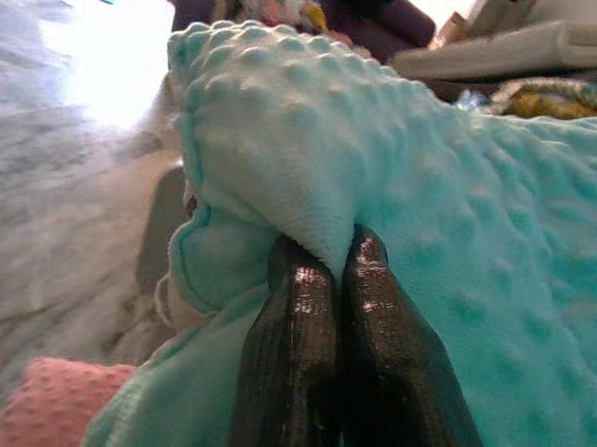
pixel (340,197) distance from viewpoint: 8.8 cm
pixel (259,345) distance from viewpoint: 6.1 cm
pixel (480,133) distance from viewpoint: 15.5 cm
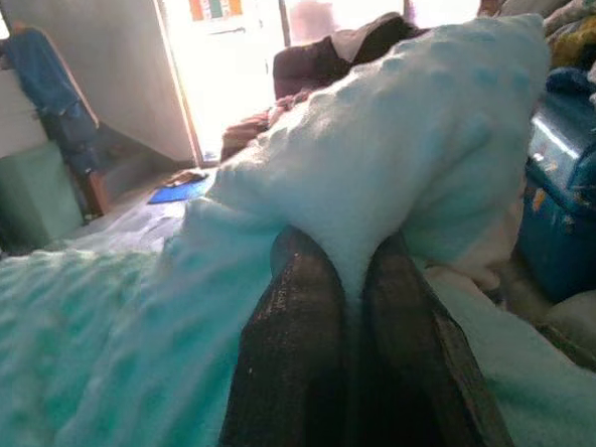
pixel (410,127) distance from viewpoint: 10.0 cm
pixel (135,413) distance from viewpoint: 9.1 cm
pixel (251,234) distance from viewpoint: 10.7 cm
